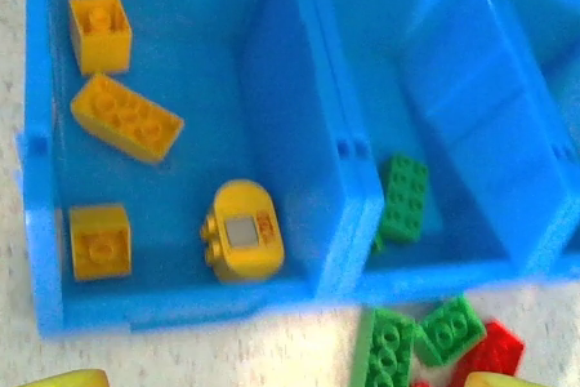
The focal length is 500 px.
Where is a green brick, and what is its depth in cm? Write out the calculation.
Pixel: (451, 330)
Edge pixels: (430, 313), (461, 355)
Size in pixels = sqrt((461 - 430)^2 + (355 - 313)^2) = 52 px
Actual size: about 3.5 cm
Depth = focal length * actual size / size in pixels = 500 * 3.5 / 52 = 33.7 cm
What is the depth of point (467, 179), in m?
0.377
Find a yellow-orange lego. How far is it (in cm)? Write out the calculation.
Pixel: (114, 112)
Edge pixels: (78, 93), (170, 145)
Size in pixels = sqrt((170 - 78)^2 + (145 - 93)^2) = 106 px
Actual size: about 6.5 cm
Depth = focal length * actual size / size in pixels = 500 * 6.5 / 106 = 30.7 cm
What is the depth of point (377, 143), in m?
0.407
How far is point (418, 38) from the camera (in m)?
0.422
